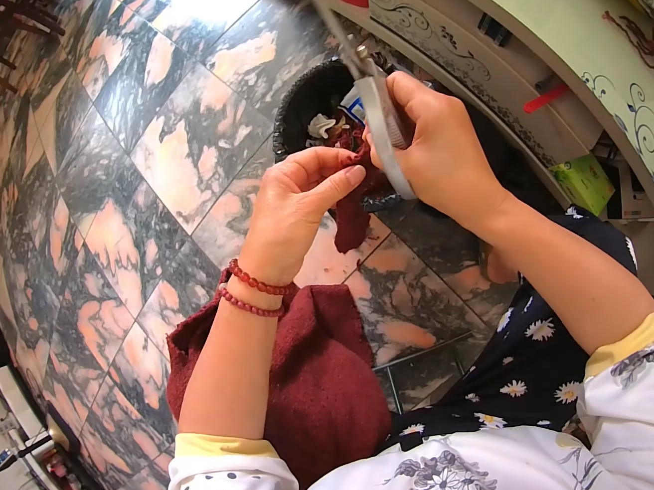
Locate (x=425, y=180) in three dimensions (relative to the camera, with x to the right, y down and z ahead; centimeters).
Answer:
(7.2, -4.6, 21.2)

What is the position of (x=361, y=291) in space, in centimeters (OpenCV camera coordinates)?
(8.8, 12.2, 79.3)

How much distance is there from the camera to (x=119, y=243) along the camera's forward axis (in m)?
0.98

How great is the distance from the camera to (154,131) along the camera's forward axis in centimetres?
91.9

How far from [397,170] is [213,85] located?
0.90m

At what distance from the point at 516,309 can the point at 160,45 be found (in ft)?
4.73

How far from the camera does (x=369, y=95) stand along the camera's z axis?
0.18 meters

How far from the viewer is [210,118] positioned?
855 mm

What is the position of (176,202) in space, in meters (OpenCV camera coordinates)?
(-0.482, -0.132, 0.898)

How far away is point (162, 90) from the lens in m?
0.91

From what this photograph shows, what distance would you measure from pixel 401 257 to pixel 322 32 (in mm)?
712

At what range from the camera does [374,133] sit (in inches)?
7.56

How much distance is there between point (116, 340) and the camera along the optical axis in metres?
1.04

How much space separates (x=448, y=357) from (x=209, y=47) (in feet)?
4.18

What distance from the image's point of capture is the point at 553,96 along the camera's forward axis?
1.249ft

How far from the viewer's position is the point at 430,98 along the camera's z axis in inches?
7.50
